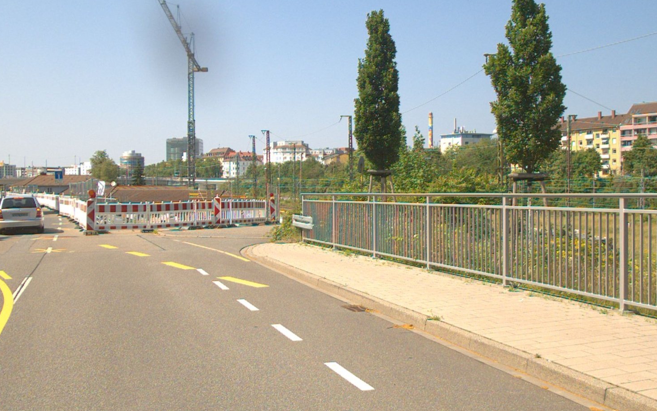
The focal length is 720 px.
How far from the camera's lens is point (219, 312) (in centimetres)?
952

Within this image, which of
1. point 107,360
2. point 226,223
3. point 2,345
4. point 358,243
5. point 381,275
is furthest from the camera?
point 226,223

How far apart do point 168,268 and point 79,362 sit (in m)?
7.76

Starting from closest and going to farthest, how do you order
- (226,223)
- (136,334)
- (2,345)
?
(2,345) → (136,334) → (226,223)

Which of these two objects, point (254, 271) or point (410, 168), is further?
point (410, 168)

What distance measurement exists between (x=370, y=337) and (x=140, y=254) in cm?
1084

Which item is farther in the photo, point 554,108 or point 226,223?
point 226,223

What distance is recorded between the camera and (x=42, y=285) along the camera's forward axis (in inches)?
470

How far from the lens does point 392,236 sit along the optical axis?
14.4 m

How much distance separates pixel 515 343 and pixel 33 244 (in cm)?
1810

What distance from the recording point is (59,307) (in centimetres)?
996

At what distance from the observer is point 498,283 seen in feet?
35.7

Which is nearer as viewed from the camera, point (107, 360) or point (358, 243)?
point (107, 360)

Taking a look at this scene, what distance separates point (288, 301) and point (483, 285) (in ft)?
9.47

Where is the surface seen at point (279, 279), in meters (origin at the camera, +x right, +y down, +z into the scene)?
(-0.87, 1.25, 12.91)

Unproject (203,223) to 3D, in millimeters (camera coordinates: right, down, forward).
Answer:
(-5027, 688, 29061)

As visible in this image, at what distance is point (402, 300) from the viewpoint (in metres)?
9.49

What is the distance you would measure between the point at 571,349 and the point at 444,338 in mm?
1532

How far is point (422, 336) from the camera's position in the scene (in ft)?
26.0

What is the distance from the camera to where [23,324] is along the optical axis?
28.2 feet

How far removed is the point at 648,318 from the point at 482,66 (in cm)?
691

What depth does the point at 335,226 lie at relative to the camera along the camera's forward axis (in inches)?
691

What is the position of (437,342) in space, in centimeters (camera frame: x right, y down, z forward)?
(114, 137, 767)
